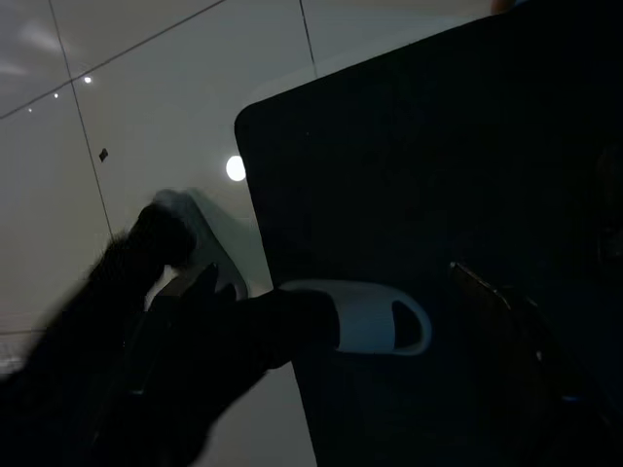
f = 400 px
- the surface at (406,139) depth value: 0.55 metres
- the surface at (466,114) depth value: 0.52 metres
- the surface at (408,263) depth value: 0.57 metres
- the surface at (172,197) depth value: 0.70 metres
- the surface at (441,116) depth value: 0.53 metres
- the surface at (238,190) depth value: 0.65 metres
